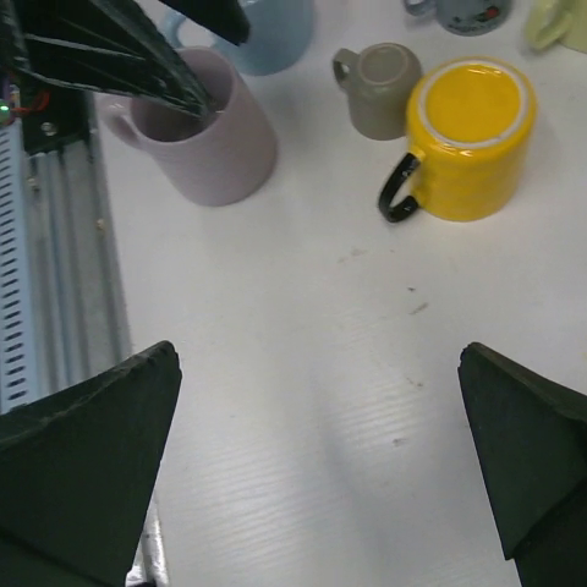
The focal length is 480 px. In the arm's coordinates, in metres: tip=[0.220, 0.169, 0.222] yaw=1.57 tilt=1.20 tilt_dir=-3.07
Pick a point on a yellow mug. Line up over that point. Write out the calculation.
Yellow mug: at (470, 122)
Going straight down, the gripper lands at: (377, 409)
Error right in the image ≈ 0.074 m
Error up in the image ≈ 0.172 m
Image right, in the arm's axes = (cos(yaw), sin(yaw)) = (cos(1.57), sin(1.57)) = (0.001, 1.000)
Image up, in the arm's axes = (-sin(yaw), cos(yaw)) = (-1.000, 0.001)
Move = error right * image right + error up * image up = 0.074 * (0.001, 1.000) + 0.172 * (-1.000, 0.001) = (-0.172, 0.074) m
New position = tip + move = (0.220, 0.169) + (-0.172, 0.074) = (0.048, 0.243) m
Distance to move = sqrt((-0.172)^2 + 0.074^2) = 0.187 m
Lined up already (within 0.02 m)? 0.187 >= 0.02, so no
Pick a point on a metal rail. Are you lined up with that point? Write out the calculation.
Metal rail: at (29, 245)
Going straight down, the gripper lands at: (377, 409)
Error right in the image ≈ -0.324 m
Error up in the image ≈ 0.158 m
Image right, in the arm's axes = (cos(yaw), sin(yaw)) = (cos(1.57), sin(1.57)) = (0.001, 1.000)
Image up, in the arm's axes = (-sin(yaw), cos(yaw)) = (-1.000, 0.001)
Move = error right * image right + error up * image up = -0.324 * (0.001, 1.000) + 0.158 * (-1.000, 0.001) = (-0.158, -0.324) m
New position = tip + move = (0.220, 0.169) + (-0.158, -0.324) = (0.062, -0.155) m
Distance to move = sqrt((-0.158)^2 + (-0.324)^2) = 0.360 m
Lined up (within 0.02 m)? 0.360 >= 0.02, so no
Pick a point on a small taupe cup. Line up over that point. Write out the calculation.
Small taupe cup: at (378, 86)
Going straight down, the gripper lands at: (377, 409)
Error right in the image ≈ 0.015 m
Error up in the image ≈ 0.238 m
Image right, in the arm's axes = (cos(yaw), sin(yaw)) = (cos(1.57), sin(1.57)) = (0.001, 1.000)
Image up, in the arm's axes = (-sin(yaw), cos(yaw)) = (-1.000, 0.001)
Move = error right * image right + error up * image up = 0.015 * (0.001, 1.000) + 0.238 * (-1.000, 0.001) = (-0.238, 0.015) m
New position = tip + move = (0.220, 0.169) + (-0.238, 0.015) = (-0.018, 0.184) m
Distance to move = sqrt((-0.238)^2 + 0.015^2) = 0.238 m
Lined up already (within 0.02 m)? 0.238 >= 0.02, so no
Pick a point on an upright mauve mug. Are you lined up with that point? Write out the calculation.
Upright mauve mug: at (207, 135)
Going straight down, the gripper lands at: (377, 409)
Error right in the image ≈ -0.107 m
Error up in the image ≈ 0.187 m
Image right, in the arm's axes = (cos(yaw), sin(yaw)) = (cos(1.57), sin(1.57)) = (0.001, 1.000)
Image up, in the arm's axes = (-sin(yaw), cos(yaw)) = (-1.000, 0.001)
Move = error right * image right + error up * image up = -0.107 * (0.001, 1.000) + 0.187 * (-1.000, 0.001) = (-0.187, -0.107) m
New position = tip + move = (0.220, 0.169) + (-0.187, -0.107) = (0.033, 0.062) m
Distance to move = sqrt((-0.187)^2 + (-0.107)^2) = 0.215 m
Lined up (within 0.02 m)? 0.215 >= 0.02, so no
